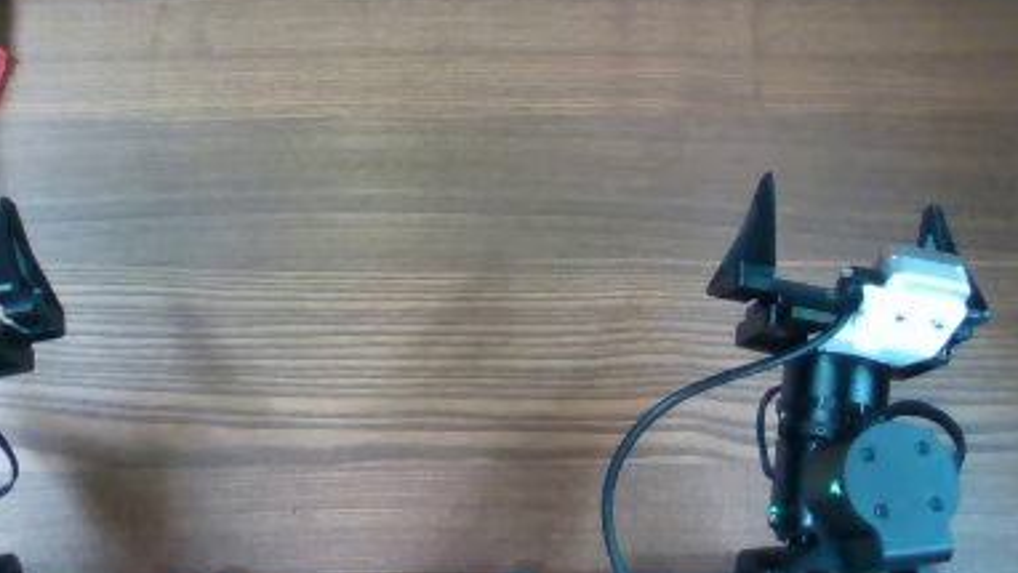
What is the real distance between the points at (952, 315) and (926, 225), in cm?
7.0
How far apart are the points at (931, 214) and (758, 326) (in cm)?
13.7
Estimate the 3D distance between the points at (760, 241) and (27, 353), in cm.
43.5
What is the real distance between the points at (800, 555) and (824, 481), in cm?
12.4
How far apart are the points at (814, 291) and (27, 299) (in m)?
0.446
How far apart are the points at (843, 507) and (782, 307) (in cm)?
12.2
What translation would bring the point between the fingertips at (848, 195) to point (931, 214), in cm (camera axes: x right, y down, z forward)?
4.6, 1.1, -0.8
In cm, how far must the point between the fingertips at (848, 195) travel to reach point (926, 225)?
4.9
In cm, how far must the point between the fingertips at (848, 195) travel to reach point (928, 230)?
5.0
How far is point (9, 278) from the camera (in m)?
0.689
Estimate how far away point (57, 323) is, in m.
0.730
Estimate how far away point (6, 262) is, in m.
0.699
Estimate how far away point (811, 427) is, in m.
0.669
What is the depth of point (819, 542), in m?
0.661
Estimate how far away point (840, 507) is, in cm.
59.8
